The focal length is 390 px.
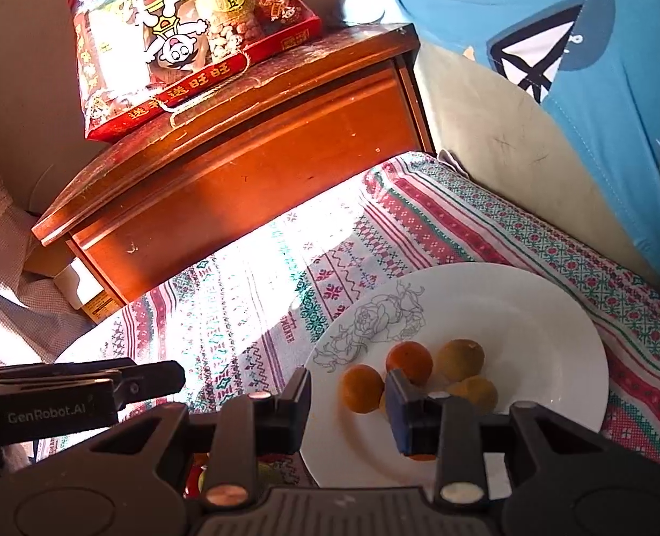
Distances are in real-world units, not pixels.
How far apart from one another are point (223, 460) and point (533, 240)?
0.293m

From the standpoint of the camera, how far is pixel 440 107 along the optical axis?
0.408 metres

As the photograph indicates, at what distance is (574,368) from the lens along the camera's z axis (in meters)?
0.199

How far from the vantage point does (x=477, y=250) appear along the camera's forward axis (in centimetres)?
31.2

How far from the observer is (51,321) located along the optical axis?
21.48 inches

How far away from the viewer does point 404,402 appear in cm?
9.7

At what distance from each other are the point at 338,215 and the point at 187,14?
1.220ft

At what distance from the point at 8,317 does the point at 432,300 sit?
2.003 feet

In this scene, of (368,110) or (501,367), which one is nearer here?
(501,367)

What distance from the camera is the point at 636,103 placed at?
0.535 ft

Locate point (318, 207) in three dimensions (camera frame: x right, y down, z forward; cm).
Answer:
(-1.3, -6.8, 44.8)

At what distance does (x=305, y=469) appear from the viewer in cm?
23.3

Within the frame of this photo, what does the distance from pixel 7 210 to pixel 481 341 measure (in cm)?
75.5

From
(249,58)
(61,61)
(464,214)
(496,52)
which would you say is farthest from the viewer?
(61,61)

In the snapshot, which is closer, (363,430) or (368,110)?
(363,430)

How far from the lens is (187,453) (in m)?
0.079

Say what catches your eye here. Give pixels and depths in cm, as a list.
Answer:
- white plate (537, 310): 24.2 cm

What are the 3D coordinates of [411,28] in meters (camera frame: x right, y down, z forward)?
(0.086, -0.263, 0.373)
